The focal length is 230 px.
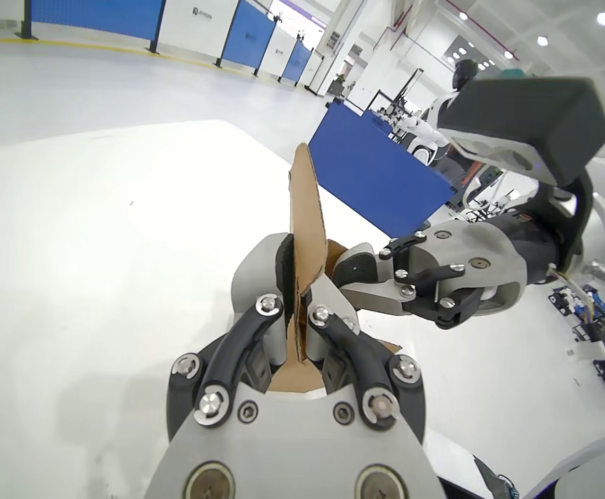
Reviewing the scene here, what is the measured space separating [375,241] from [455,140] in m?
0.439

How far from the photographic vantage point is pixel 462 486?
1.753ft

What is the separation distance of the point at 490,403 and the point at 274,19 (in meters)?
6.175

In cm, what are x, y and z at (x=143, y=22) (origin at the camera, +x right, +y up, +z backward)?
(-170.3, 263.1, -229.2)

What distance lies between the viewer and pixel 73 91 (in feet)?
4.436

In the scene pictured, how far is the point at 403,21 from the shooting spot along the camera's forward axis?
5.765 meters

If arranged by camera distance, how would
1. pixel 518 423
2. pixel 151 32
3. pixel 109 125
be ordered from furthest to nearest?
pixel 151 32 → pixel 518 423 → pixel 109 125

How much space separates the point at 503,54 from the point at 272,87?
679.2 centimetres

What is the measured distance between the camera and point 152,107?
1.726m

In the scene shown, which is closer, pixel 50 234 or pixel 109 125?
pixel 50 234

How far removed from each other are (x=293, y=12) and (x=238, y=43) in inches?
118.11

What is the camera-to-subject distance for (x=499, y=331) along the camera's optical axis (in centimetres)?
232.0

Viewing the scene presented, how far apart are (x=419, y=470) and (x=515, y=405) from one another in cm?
257.6

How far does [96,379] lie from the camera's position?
150 millimetres

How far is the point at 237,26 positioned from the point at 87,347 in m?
4.985

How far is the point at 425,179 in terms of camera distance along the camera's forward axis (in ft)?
2.959

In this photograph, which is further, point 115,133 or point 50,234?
point 115,133

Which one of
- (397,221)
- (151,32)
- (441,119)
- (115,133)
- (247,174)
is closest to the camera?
(441,119)

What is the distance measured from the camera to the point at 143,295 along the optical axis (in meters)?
0.205

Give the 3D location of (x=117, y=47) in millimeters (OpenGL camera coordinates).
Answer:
(-1942, 2288, -2234)

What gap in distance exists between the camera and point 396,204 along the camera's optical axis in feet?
3.219

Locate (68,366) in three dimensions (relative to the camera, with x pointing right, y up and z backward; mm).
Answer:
(-158, -77, -146)
